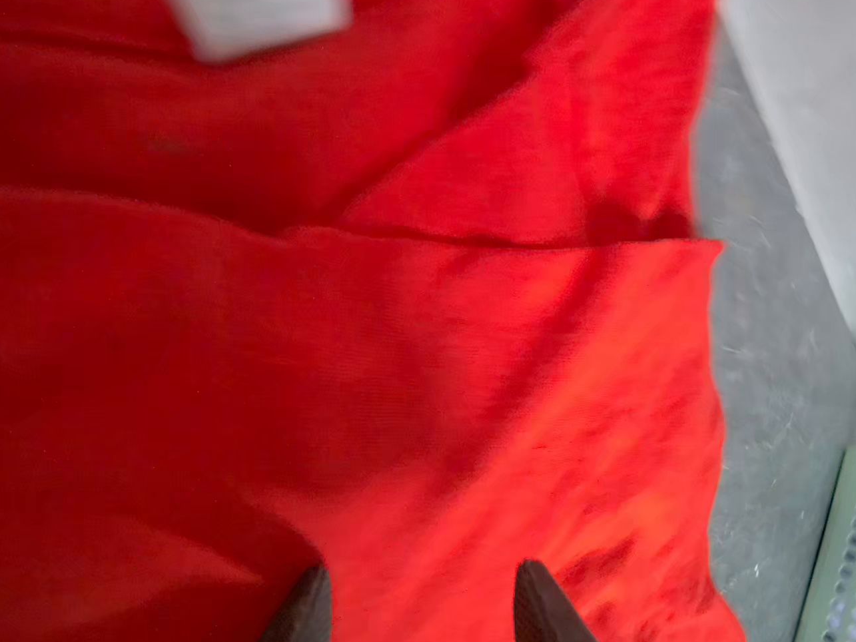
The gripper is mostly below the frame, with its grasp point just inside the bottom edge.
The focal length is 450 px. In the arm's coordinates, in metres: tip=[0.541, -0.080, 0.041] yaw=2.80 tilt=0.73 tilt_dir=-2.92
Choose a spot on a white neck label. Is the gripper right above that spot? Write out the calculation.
White neck label: pixel (262, 4)
Going straight down, the gripper lands at: (394, 575)
Offset right in the picture ≈ -0.025 m
Offset up in the picture ≈ 0.105 m
Picture right, in the arm's axes = (cos(yaw), sin(yaw)) = (cos(2.80), sin(2.80)) = (-0.942, 0.335)
Picture up, in the arm's axes = (-sin(yaw), cos(yaw)) = (-0.335, -0.942)
Move = offset right × picture right + offset up × picture up = -0.025 × (-0.942, 0.335) + 0.105 × (-0.335, -0.942) = (-0.012, -0.107) m
Goal = tip + move = (0.541, -0.080) + (-0.012, -0.107) = (0.529, -0.187) m
Length of the move = √((-0.012)² + (-0.107)²) = 0.108 m
Lined up (within 0.02 m)? 0.108 ≥ 0.02, so no
